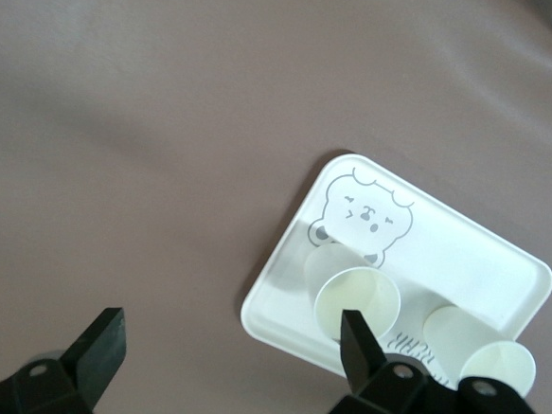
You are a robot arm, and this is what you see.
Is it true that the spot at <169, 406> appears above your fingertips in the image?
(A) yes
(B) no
B
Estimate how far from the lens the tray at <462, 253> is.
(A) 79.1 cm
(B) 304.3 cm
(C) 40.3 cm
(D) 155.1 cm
C
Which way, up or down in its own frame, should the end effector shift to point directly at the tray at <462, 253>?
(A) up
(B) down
B
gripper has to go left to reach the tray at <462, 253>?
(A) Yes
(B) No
B
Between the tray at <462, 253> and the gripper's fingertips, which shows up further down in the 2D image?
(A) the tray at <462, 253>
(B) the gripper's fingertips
B
